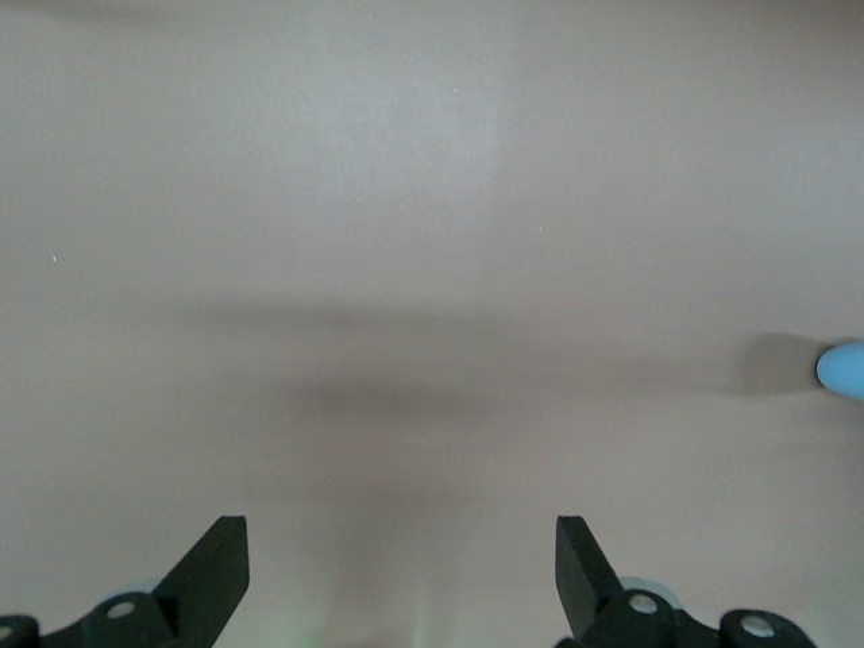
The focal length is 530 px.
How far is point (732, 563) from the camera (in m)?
0.71
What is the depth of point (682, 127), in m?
0.55
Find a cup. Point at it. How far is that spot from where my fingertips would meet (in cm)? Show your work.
Where the fingertips would meet: at (403, 527), depth ≈ 16.4 cm
Cup: at (843, 366), depth ≈ 60.7 cm
Forward = object depth - fingertip depth = 60.7 - 16.4 = 44.3 cm
Right of the fingertips ≈ 48.7 cm
Down from the fingertips ≈ -1.9 cm
Distance = √(forward² + right² + down²) = √(44.3² + 48.7² + (-1.9)²) = 65.9 cm
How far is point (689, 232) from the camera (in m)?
0.58
